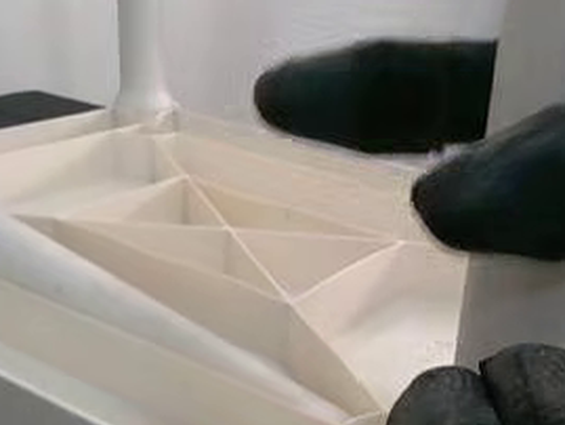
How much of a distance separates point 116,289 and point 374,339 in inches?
4.45

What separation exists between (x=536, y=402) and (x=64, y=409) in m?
0.227

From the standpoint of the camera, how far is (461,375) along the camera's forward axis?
8.7cm

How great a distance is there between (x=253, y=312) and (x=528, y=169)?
22.6cm

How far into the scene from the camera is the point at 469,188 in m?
0.140

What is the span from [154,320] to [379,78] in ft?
0.509

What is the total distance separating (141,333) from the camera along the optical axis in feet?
1.061

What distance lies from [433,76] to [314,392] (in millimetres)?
152

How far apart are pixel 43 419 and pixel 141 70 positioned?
0.399m

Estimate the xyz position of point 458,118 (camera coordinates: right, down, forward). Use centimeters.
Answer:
(4.4, -2.3, 21.4)

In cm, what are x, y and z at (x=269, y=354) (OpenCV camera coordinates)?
(-0.5, 5.7, 34.5)

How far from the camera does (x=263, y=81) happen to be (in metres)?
0.213

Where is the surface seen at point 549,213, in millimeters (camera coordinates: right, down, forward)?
(45, 0, 143)

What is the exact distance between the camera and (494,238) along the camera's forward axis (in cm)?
14.3

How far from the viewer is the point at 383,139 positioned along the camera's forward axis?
214 mm

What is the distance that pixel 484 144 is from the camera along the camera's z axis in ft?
0.480

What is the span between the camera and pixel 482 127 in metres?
0.216

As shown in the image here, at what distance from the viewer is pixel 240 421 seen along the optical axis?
0.283 m
